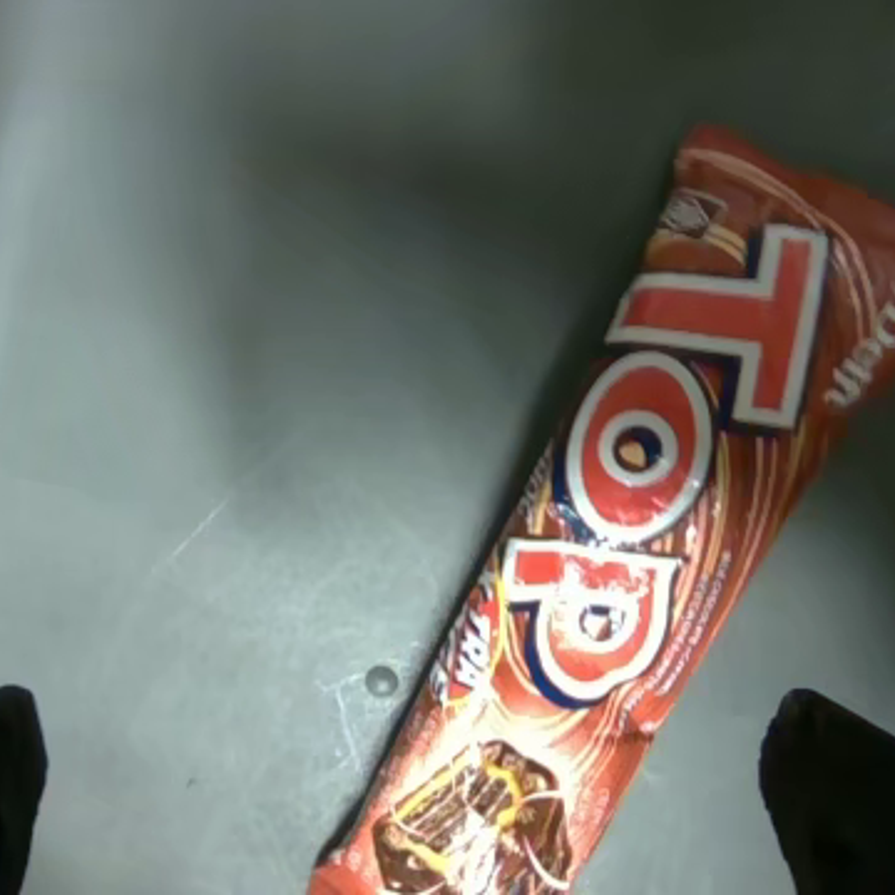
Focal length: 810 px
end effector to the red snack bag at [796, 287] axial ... 6.3 centimetres
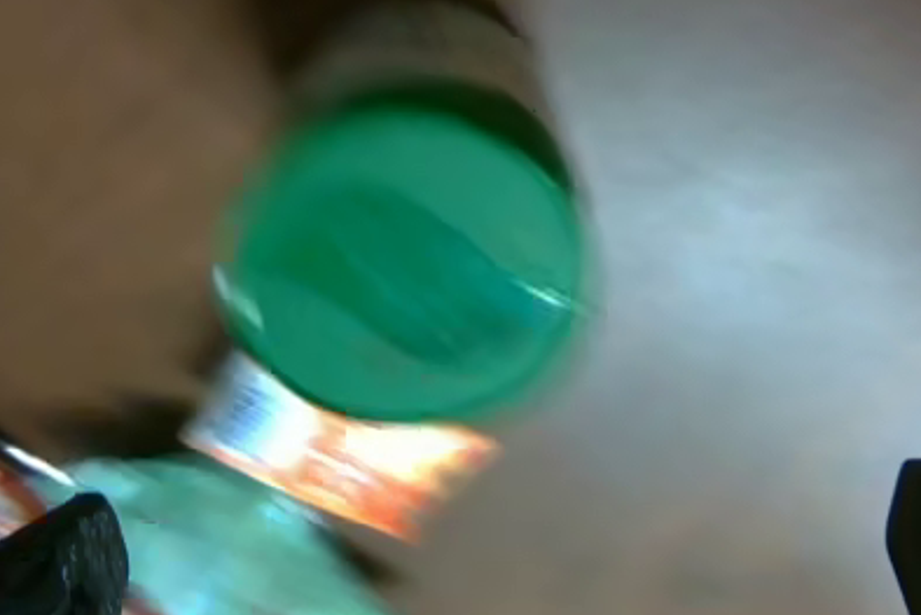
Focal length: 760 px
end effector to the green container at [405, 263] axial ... 4.0 centimetres
